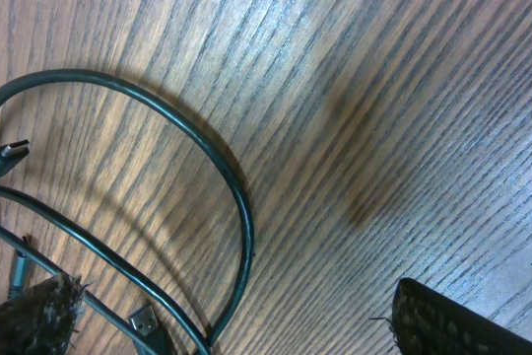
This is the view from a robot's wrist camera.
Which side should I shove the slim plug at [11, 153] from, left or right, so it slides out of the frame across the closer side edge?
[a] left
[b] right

[b] right

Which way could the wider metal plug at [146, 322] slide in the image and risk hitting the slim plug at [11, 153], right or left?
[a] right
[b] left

[b] left

